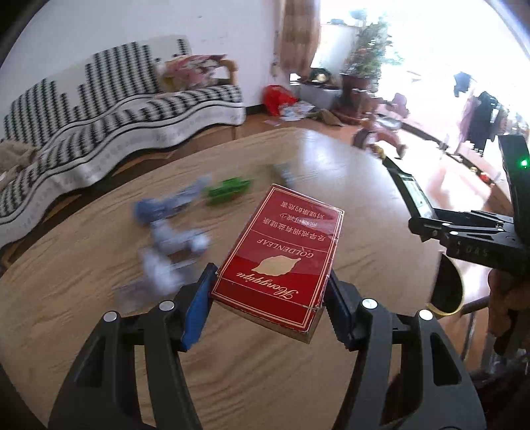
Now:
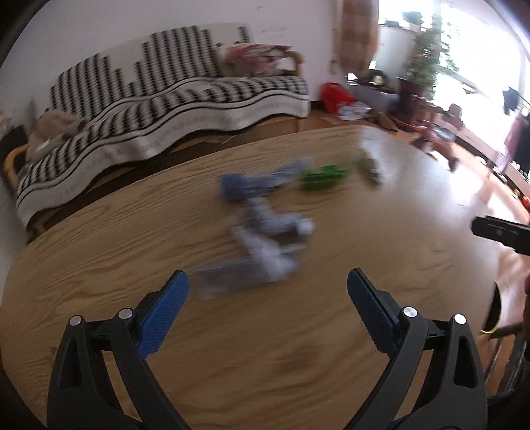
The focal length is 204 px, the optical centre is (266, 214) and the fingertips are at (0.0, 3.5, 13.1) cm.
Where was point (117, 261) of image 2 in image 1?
[66, 286]
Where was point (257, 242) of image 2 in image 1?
[153, 262]
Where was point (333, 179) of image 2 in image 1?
[237, 191]
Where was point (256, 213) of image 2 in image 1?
[156, 235]
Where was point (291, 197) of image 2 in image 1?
[198, 213]
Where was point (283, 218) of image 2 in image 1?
[180, 236]
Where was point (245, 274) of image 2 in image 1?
[147, 290]
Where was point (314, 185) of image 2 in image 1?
[218, 199]
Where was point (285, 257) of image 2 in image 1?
[176, 273]
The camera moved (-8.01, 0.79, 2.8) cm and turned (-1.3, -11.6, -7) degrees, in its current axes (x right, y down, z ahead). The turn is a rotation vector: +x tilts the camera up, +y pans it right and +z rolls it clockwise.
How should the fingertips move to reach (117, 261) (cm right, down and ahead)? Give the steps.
Same point in image 1: (66, 286)
Lens distortion: too large to triangulate
Depth ≈ 21.9 cm
Right of the camera ≈ -20.5 cm
Down from the camera ≈ 6.4 cm
Offset = (right, down, depth) - fingertips = (-20.5, 6.4, 21.9) - (0.0, 3.5, 13.1) = (-20.5, 2.9, 8.8) cm
Would the fingertips close on that exact spot? no
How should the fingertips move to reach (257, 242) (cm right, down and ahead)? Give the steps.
Same point in image 1: (153, 262)
Lens distortion: too large to triangulate
Depth ≈ 20.1 cm
Right of the camera = (x - centre x) · depth / focal length = (257 - 266) · 20.1 / 204 = -0.9 cm
Down from the camera = (y - centre y) · depth / focal length = (242 - 214) · 20.1 / 204 = 2.8 cm
Offset = (right, down, depth) - fingertips = (-0.9, 2.8, 20.1) - (0.0, 3.5, 13.1) = (-0.9, -0.7, 7.0) cm
Would the fingertips close on that exact spot? no
